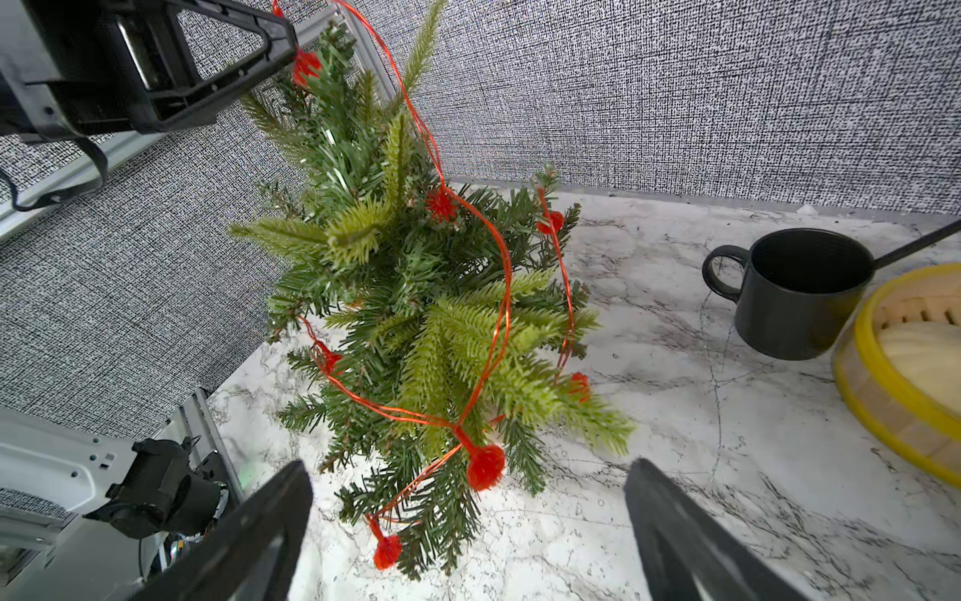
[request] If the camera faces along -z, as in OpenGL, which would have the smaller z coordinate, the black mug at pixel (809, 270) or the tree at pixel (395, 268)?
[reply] the black mug
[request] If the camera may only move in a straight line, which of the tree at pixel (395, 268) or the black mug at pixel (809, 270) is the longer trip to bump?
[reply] the black mug
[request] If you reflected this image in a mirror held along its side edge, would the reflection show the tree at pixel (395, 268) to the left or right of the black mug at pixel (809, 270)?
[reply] right
